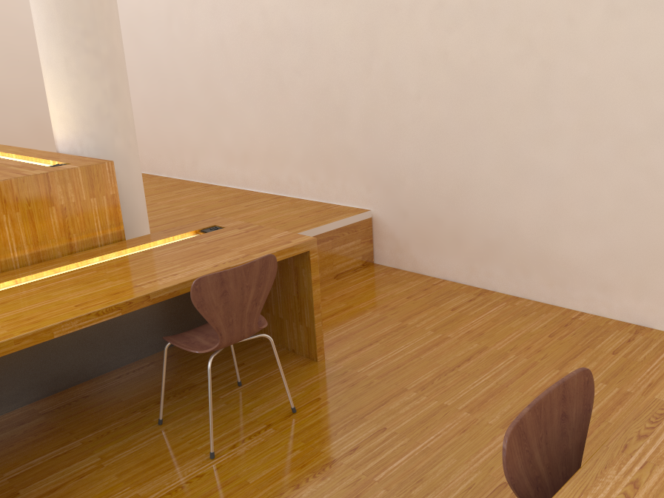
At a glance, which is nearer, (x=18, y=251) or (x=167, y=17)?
(x=18, y=251)

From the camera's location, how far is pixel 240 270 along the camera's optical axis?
236 cm

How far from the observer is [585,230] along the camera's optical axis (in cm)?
339

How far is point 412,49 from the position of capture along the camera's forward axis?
3.86 m

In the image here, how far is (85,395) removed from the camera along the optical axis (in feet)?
9.65

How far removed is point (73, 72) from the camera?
332 cm

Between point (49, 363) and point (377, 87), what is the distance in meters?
2.47

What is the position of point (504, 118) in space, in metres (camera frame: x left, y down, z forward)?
(-0.93, -0.70, 3.55)

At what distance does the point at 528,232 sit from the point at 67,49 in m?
2.60

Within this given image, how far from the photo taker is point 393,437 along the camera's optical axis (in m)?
2.48

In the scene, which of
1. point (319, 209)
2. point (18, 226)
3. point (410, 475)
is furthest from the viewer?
point (319, 209)

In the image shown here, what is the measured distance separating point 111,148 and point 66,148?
0.76 ft

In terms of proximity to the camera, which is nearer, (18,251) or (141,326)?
(18,251)

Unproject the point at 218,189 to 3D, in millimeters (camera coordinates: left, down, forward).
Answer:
(941, -495, 5413)

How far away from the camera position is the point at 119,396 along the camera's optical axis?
2.91 meters

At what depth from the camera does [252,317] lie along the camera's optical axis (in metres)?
2.49

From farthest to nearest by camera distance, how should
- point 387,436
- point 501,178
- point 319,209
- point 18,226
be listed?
1. point 319,209
2. point 501,178
3. point 18,226
4. point 387,436

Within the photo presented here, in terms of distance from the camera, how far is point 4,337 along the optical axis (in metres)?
2.08

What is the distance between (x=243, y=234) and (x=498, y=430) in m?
1.44

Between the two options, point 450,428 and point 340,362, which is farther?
point 340,362

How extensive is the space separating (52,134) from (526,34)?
4843 millimetres

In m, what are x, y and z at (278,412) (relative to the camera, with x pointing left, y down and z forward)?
(0.22, 0.67, 2.70)

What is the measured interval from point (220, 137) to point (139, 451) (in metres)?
3.36
